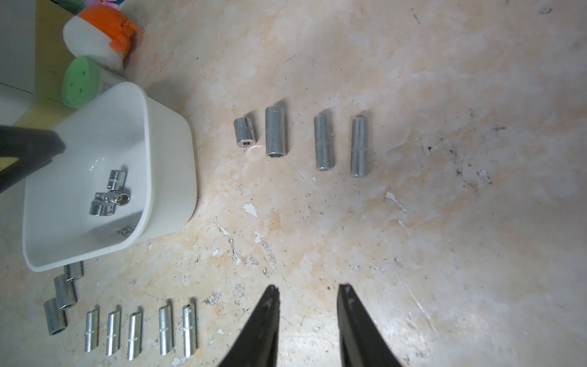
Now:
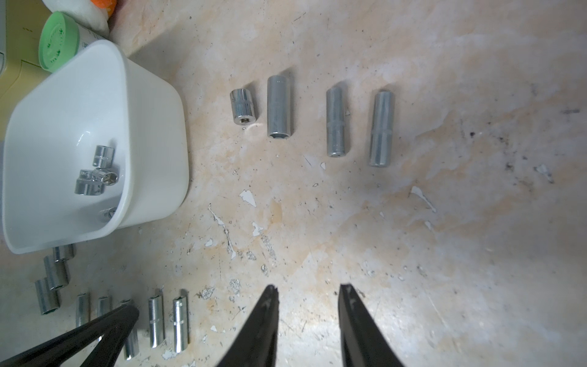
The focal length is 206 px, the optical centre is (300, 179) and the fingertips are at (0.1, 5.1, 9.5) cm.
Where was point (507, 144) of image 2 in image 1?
[455, 155]
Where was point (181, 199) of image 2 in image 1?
[190, 214]
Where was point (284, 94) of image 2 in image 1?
[279, 121]
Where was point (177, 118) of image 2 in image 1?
[186, 142]
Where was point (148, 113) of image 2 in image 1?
[164, 140]
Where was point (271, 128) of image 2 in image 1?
[269, 149]
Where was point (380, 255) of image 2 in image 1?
[364, 251]
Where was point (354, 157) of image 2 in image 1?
[339, 170]
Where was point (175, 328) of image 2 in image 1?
[184, 334]
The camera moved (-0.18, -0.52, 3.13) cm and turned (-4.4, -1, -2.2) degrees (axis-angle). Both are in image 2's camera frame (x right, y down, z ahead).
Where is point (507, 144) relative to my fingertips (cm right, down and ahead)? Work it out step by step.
In image 1: (455, 155)
Lens distortion: small
Without the rotation = (455, 155) rotated by (4.4, 1, 2.2) degrees = (464, 145)
Disparity in x = 464 - 507 = -43 px
Pixels from centre = 464 - 300 = 164 px
Depth = (focal length · move right - pixels from centre · move ahead) / disparity = (206 · (-0.18) - 164 · 3.13) / (-43) = (-37.08 - 513.32) / (-43) = -550.4 / (-43) = 12.8 cm
Right of the camera ≈ 12.8 cm
Down from the camera ≈ -2.0 cm
From the fingertips = (right, down, depth) - fingertips = (12.8, -2.0, 12.8) - (0.1, 5.1, 9.5) = (12.7, -7.1, 3.3) cm
Would the fingertips close on that exact spot? no
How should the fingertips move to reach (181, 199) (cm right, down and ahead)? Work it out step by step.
In image 1: (190, 214)
Lens distortion: small
Without the rotation = (190, 214) rotated by (4.4, 1, 2.2) degrees = (195, 194)
Disparity in x = 195 - 181 = 14 px
Pixels from centre = 195 - 300 = -105 px
Depth = (focal length · move right - pixels from centre · move ahead) / disparity = (206 · (-0.18) - (-105) · 3.13) / 14 = (-37.08 - (-328.65)) / 14 = 291.57 / 14 = 20.8 cm
Right of the camera = (x - centre x) · depth / focal length = (181 - 300) · 20.8 / 206 = -12.0 cm
Down from the camera = (y - centre y) · depth / focal length = (199 - 179) · 20.8 / 206 = 2.0 cm
From the fingertips = (right, down, depth) - fingertips = (-12.0, 2.0, 20.8) - (0.1, 5.1, 9.5) = (-12.1, -3.1, 11.3) cm
Would the fingertips close on that exact spot? no
